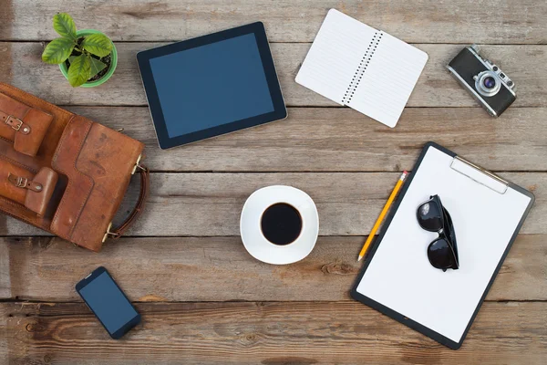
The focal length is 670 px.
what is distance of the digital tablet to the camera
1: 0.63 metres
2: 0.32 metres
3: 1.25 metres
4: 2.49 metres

3

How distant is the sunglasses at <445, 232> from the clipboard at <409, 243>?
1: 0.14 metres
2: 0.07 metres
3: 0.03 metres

2

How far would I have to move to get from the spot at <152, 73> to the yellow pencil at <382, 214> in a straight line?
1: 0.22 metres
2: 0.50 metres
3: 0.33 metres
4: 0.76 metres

2

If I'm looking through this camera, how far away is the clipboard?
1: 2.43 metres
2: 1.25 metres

2

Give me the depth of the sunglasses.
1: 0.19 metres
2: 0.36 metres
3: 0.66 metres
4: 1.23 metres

4

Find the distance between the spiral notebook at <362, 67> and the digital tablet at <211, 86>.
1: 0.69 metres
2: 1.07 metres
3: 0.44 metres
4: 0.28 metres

4

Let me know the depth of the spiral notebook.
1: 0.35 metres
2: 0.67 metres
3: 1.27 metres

3

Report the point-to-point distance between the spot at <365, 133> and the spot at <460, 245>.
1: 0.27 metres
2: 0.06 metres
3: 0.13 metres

1

